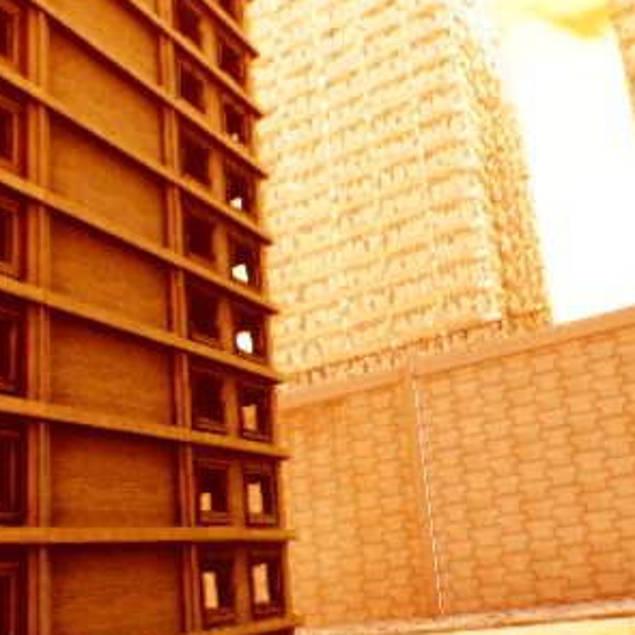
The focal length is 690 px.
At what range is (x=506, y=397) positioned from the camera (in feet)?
155

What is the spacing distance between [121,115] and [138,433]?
1069 cm

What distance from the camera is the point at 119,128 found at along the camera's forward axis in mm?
24722

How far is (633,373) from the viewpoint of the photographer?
1682 inches

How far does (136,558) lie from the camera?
19.8m

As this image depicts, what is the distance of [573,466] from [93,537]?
111 ft

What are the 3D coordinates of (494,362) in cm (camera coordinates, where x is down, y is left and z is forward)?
(336, -1290, 4850)

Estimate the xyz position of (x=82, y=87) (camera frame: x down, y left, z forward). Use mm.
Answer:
(-6729, 6824, 23902)

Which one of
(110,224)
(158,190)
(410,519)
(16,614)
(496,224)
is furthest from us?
(496,224)

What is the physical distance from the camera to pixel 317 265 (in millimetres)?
72028

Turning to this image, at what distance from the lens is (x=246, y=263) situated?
29663 mm

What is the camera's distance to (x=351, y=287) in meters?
68.8

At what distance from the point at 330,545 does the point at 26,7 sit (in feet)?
131

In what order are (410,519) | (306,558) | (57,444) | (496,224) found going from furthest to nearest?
(496,224) > (306,558) > (410,519) > (57,444)

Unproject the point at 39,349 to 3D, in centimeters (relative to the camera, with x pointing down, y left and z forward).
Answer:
(102, 690, 1917)

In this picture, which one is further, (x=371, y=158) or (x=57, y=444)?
(x=371, y=158)

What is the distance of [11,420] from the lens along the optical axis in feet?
59.5

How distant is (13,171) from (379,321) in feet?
156

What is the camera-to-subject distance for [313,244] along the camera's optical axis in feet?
239

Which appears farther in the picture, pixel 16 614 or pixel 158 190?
pixel 158 190

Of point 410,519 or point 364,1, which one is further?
point 364,1

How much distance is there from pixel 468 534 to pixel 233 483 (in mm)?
27351

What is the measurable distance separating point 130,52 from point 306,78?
55888 millimetres
